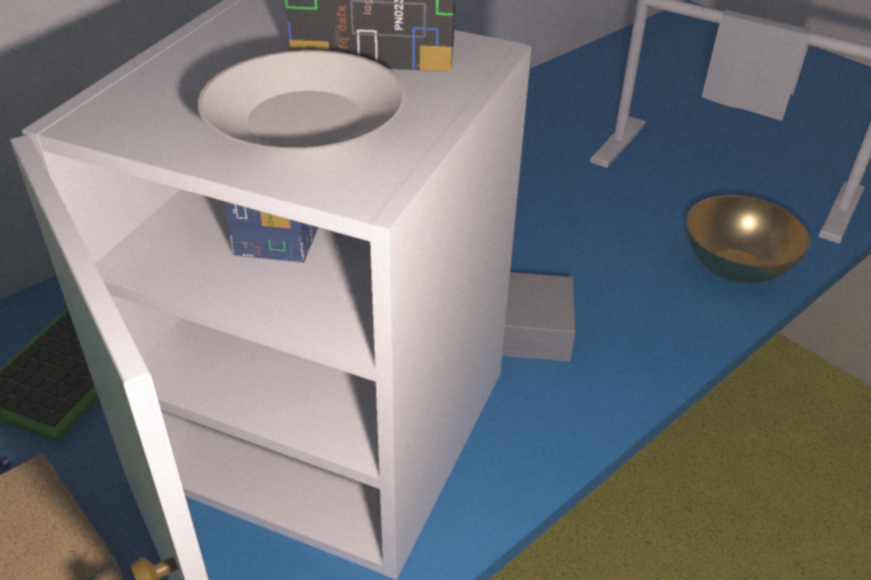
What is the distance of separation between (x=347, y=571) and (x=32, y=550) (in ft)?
0.96

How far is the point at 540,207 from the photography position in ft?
4.32

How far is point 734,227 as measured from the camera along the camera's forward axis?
1.25 metres

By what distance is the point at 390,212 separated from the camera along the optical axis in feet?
1.90

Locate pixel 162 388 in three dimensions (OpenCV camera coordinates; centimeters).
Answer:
(-25.7, 9.3, 82.2)

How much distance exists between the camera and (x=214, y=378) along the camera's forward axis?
0.83 metres

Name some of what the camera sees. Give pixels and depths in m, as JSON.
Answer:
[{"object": "plate", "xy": [301, 101], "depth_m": 0.686}]

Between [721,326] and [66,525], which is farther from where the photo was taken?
[721,326]

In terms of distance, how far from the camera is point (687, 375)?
1054 millimetres

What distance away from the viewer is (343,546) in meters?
0.85

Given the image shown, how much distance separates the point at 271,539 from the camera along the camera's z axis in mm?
871

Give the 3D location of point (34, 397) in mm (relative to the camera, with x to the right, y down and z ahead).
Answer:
(-454, 122, 987)

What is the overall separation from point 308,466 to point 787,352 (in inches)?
60.21

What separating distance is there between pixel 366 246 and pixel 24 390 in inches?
19.26

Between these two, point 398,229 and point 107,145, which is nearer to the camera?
point 398,229

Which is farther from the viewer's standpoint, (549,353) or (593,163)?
(593,163)

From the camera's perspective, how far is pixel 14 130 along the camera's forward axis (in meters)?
1.04

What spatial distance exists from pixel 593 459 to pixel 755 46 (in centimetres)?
66.4
